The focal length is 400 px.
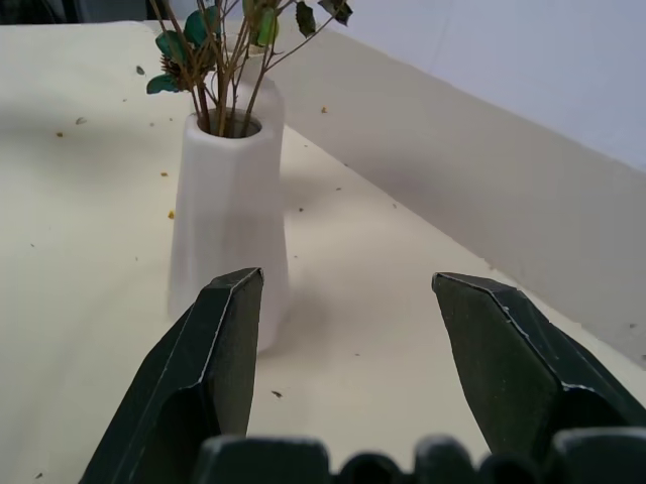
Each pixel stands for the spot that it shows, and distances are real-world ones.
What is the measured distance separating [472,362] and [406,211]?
0.351m

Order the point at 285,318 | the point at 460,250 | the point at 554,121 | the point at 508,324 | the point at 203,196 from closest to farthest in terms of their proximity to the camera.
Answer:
the point at 508,324, the point at 203,196, the point at 285,318, the point at 460,250, the point at 554,121

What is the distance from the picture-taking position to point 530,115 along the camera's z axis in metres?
0.633

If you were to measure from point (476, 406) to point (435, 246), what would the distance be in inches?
12.51

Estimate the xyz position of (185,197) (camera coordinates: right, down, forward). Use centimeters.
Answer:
(-6.6, -2.2, 19.6)

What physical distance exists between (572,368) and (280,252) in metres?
0.176

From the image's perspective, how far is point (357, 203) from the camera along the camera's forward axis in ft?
1.378

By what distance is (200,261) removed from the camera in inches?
8.28

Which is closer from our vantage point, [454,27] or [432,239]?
[432,239]

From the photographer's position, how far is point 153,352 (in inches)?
2.57

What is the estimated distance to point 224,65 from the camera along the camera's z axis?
198 millimetres

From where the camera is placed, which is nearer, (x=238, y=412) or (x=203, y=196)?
(x=238, y=412)

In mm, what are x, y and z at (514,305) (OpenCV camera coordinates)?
(36, 12, 73)

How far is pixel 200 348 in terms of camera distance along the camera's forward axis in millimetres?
65

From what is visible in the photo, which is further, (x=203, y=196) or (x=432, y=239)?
(x=432, y=239)

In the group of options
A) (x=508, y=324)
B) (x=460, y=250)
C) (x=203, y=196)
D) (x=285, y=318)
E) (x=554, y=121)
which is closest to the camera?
(x=508, y=324)

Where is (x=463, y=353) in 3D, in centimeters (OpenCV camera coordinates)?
(3.2, 2.5, 8.7)

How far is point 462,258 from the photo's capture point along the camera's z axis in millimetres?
380

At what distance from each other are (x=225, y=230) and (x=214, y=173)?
2.9 centimetres

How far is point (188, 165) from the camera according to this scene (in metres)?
0.186

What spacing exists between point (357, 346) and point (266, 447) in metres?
0.234

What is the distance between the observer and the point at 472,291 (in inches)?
3.26
